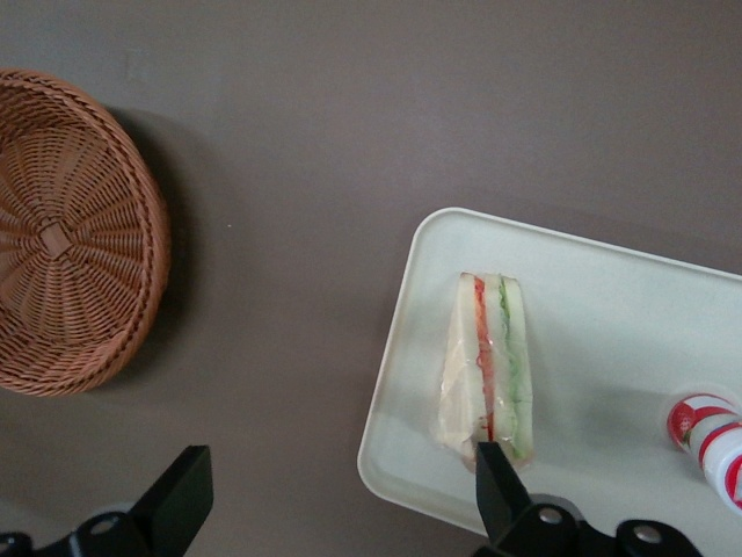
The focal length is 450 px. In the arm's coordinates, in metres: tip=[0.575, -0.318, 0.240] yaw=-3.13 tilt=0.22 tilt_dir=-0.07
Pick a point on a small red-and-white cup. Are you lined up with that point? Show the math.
Small red-and-white cup: at (707, 433)
Spot straight below the gripper: (417, 307)
Error right in the image ≈ 0.202 m
Error up in the image ≈ -0.069 m
Image right, in the arm's axes = (cos(yaw), sin(yaw)) = (cos(-3.13), sin(-3.13)) = (-1.000, -0.012)
Image up, in the arm's axes = (-sin(yaw), cos(yaw)) = (0.012, -1.000)
Move = error right × image right + error up × image up = 0.202 × (-1.000, -0.012) + (-0.069) × (0.012, -1.000) = (-0.203, 0.067) m
Goal = tip + move = (0.575, -0.318) + (-0.203, 0.067) = (0.372, -0.251) m
Length of the move = √((-0.203)² + 0.067²) = 0.214 m
Lined up (within 0.02 m)? 0.214 ≥ 0.02, so no
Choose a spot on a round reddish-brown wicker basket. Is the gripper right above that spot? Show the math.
Round reddish-brown wicker basket: at (70, 232)
Spot straight below the gripper: (417, 307)
Error right in the image ≈ -0.341 m
Error up in the image ≈ 0.065 m
Image right, in the arm's axes = (cos(yaw), sin(yaw)) = (cos(-3.13), sin(-3.13)) = (-1.000, -0.012)
Image up, in the arm's axes = (-sin(yaw), cos(yaw)) = (0.012, -1.000)
Move = error right × image right + error up × image up = -0.341 × (-1.000, -0.012) + 0.065 × (0.012, -1.000) = (0.342, -0.061) m
Goal = tip + move = (0.575, -0.318) + (0.342, -0.061) = (0.917, -0.379) m
Length of the move = √(0.342² + (-0.061)²) = 0.347 m
Lined up (within 0.02 m)? 0.347 ≥ 0.02, so no
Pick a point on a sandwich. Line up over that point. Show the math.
Sandwich: at (487, 371)
Spot straight below the gripper: (417, 307)
Error right in the image ≈ 0.057 m
Error up in the image ≈ -0.030 m
Image right, in the arm's axes = (cos(yaw), sin(yaw)) = (cos(-3.13), sin(-3.13)) = (-1.000, -0.012)
Image up, in the arm's axes = (-sin(yaw), cos(yaw)) = (0.012, -1.000)
Move = error right × image right + error up × image up = 0.057 × (-1.000, -0.012) + (-0.030) × (0.012, -1.000) = (-0.057, 0.029) m
Goal = tip + move = (0.575, -0.318) + (-0.057, 0.029) = (0.518, -0.289) m
Length of the move = √((-0.057)² + 0.029²) = 0.064 m
Lined up already (within 0.02 m)? 0.064 ≥ 0.02, so no
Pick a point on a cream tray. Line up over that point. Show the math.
Cream tray: at (615, 315)
Spot straight below the gripper: (417, 307)
Error right in the image ≈ 0.156 m
Error up in the image ≈ -0.001 m
Image right, in the arm's axes = (cos(yaw), sin(yaw)) = (cos(-3.13), sin(-3.13)) = (-1.000, -0.012)
Image up, in the arm's axes = (-sin(yaw), cos(yaw)) = (0.012, -1.000)
Move = error right × image right + error up × image up = 0.156 × (-1.000, -0.012) + (-0.001) × (0.012, -1.000) = (-0.156, -0.001) m
Goal = tip + move = (0.575, -0.318) + (-0.156, -0.001) = (0.419, -0.319) m
Length of the move = √((-0.156)² + (-0.001)²) = 0.156 m
Lined up already (within 0.02 m)? 0.156 ≥ 0.02, so no
